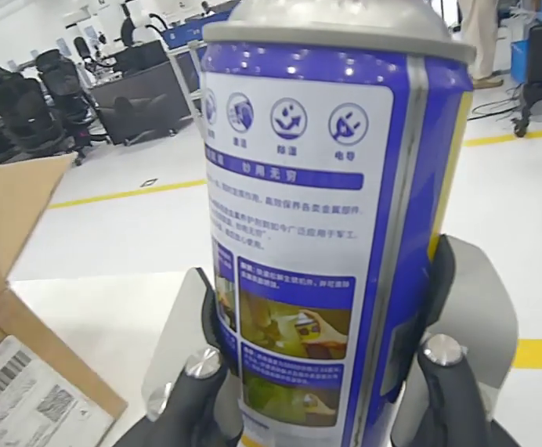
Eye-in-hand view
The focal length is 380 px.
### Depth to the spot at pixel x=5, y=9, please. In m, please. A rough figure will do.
6.03 m

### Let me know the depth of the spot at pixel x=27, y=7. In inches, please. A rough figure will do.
235 in

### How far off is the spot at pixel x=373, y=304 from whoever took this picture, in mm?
84 mm

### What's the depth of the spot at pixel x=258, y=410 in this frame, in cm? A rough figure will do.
10 cm

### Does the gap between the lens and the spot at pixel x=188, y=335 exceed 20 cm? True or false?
false

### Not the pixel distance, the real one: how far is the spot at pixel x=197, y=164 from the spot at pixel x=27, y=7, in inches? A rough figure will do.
184 in

